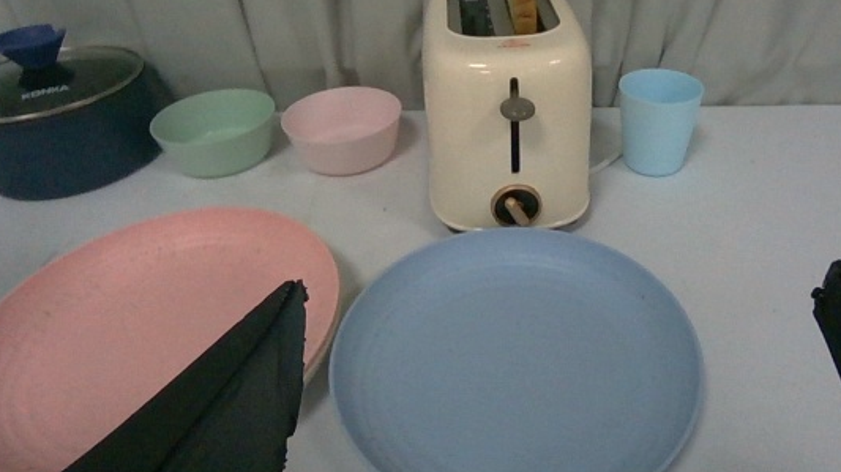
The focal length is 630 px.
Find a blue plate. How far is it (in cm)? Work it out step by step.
Position in the image: (518, 363)
Edges: (330, 371), (702, 371)
Size in pixels = 702 - 330 = 372 px
Physical size: about 22.1 cm
Distance = focal length * physical size / size in pixels = 630 * 22.1 / 372 = 37.4 cm
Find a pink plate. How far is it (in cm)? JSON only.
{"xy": [139, 327], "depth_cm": 43.3}
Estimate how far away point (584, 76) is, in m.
0.465
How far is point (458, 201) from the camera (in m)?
0.494
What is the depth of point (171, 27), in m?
0.638
